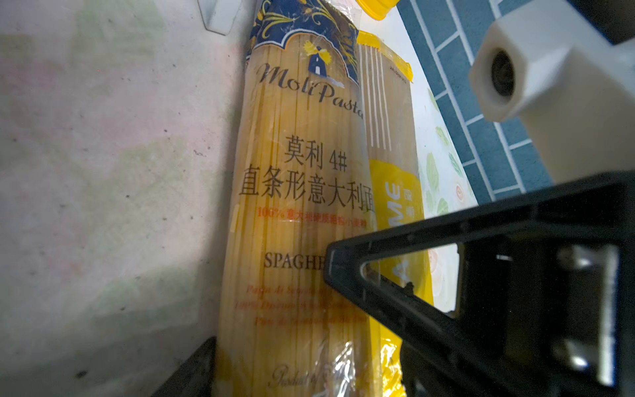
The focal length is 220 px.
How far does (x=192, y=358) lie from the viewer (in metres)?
0.08

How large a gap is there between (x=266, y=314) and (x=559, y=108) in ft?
0.39

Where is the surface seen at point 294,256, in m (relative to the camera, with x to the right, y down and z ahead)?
(-0.006, 0.015, 0.088)

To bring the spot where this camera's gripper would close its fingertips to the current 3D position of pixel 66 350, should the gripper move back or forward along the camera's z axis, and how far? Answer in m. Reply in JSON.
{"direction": "back", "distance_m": 0.020}

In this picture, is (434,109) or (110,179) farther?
(434,109)

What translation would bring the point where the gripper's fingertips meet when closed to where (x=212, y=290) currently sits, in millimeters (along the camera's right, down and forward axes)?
(-44, -19, 9)

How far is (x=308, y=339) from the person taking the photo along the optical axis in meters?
0.08

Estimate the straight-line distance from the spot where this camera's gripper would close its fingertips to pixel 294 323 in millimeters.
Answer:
20

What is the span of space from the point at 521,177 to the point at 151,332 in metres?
0.52

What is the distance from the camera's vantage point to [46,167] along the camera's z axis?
3.18 inches

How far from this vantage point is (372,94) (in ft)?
0.60

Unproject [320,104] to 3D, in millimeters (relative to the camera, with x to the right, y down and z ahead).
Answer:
(6, -55, 117)

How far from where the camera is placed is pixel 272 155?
0.10 m

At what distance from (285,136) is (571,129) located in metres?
0.10

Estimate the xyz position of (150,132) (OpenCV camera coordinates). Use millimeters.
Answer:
(-73, -37, 103)

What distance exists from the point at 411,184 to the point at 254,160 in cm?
13.9

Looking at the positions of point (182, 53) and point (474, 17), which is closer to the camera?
point (182, 53)

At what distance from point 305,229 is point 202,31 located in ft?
0.42

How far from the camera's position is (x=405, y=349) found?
0.09 metres

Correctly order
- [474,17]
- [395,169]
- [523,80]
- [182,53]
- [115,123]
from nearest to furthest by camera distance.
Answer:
[523,80] < [115,123] < [182,53] < [395,169] < [474,17]

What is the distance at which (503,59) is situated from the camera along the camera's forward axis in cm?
8.1

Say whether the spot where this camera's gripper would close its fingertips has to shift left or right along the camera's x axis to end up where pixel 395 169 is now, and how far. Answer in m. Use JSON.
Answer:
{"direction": "right", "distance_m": 0.069}

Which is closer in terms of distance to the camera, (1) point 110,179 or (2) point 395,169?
(1) point 110,179

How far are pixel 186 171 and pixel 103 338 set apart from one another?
0.226ft

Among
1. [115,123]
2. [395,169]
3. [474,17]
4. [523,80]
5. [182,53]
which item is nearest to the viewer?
[523,80]

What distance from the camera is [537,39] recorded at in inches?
2.76

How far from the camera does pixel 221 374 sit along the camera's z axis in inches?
3.14
